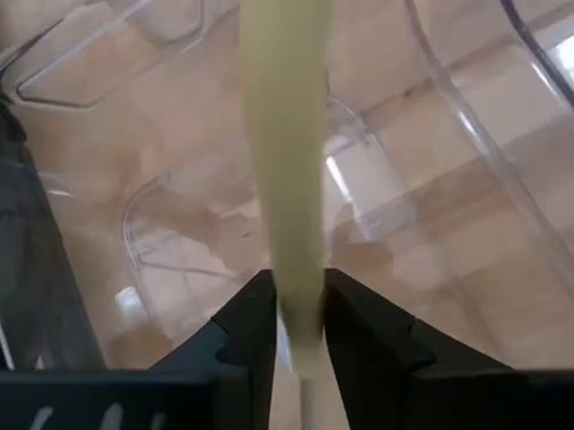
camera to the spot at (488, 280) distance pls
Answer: 18.2 cm or so.
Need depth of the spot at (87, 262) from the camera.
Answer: Somewhere near 22.2 cm.
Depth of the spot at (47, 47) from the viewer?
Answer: About 25.1 cm from the camera.
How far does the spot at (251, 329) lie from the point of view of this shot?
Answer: It's roughly 6.7 cm from the lens.
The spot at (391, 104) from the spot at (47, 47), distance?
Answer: Somewhere around 22.8 cm.
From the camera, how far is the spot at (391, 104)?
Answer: Close to 20.1 cm.
